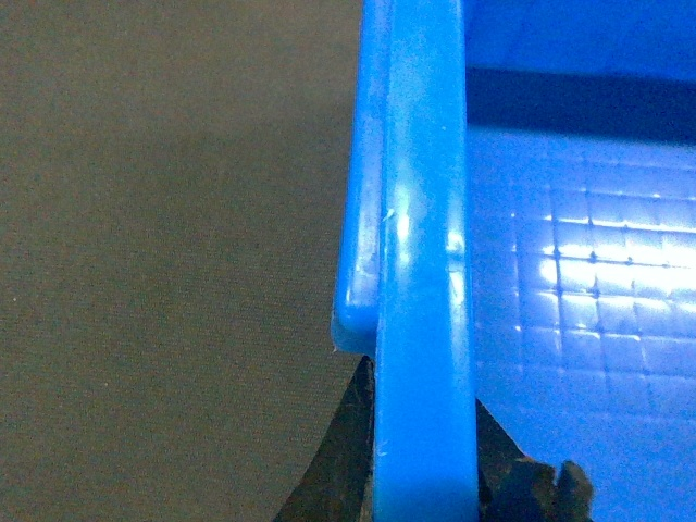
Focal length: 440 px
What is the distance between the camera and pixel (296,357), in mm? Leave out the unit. 253
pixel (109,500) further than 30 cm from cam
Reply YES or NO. NO
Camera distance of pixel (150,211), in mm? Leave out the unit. 289
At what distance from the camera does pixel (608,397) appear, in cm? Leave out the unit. 22.1
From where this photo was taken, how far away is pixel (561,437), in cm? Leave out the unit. 21.8
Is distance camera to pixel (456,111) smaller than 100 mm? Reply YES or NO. YES
